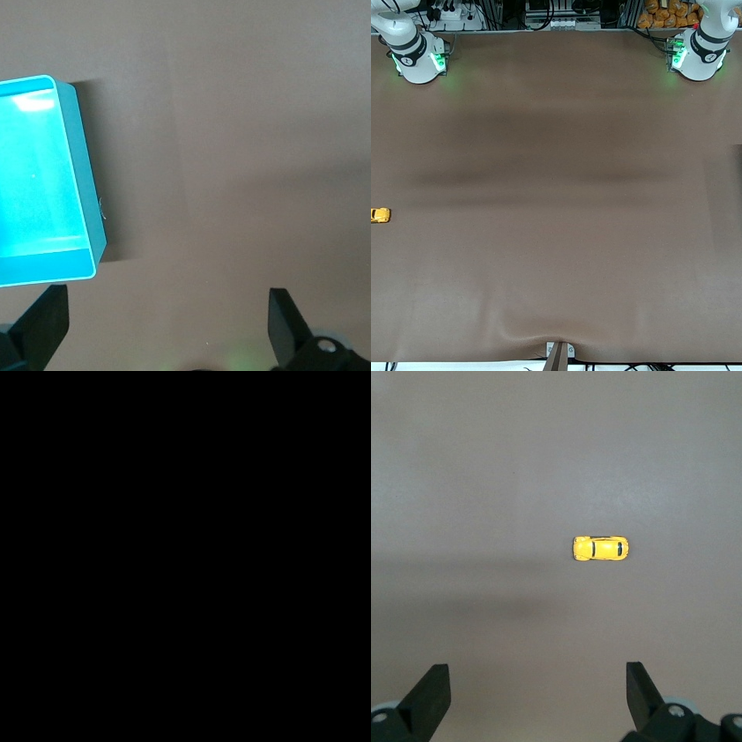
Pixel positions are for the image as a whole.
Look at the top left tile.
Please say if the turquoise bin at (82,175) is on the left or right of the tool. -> Left
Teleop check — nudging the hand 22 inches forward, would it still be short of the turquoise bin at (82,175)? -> No
